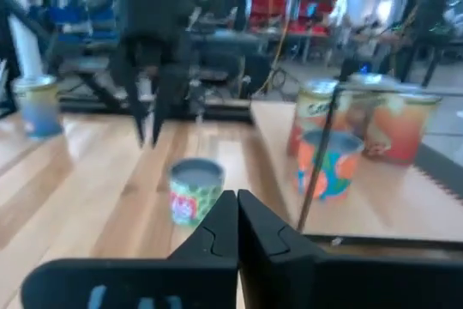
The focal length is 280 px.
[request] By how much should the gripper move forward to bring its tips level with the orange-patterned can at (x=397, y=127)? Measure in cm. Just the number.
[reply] 27.1
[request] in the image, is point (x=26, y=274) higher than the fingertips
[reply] no
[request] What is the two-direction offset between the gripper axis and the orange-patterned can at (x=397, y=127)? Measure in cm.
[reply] right 25.1, down 4.0
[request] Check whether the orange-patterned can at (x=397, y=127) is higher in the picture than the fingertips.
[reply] yes
